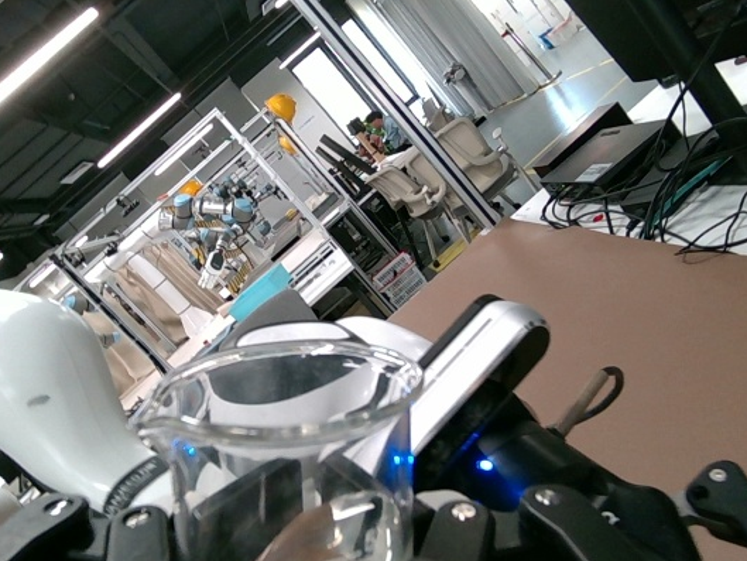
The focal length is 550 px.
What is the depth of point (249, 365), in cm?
14.5
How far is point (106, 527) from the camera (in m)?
0.108
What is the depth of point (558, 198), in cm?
112.8
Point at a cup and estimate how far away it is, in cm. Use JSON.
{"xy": [281, 435], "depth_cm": 10.0}
